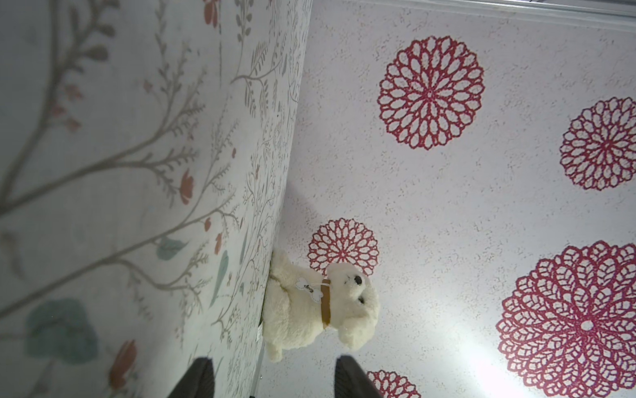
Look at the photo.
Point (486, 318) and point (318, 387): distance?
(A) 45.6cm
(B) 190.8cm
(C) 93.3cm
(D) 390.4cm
(A) 45.6cm
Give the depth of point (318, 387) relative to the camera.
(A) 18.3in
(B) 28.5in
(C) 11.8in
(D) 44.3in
(B) 28.5in
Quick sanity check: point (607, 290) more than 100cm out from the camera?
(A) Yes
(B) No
(B) No
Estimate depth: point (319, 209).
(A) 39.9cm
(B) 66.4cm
(B) 66.4cm
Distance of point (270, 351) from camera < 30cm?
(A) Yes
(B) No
(B) No
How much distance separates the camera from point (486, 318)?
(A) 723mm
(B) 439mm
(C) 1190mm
(A) 723mm
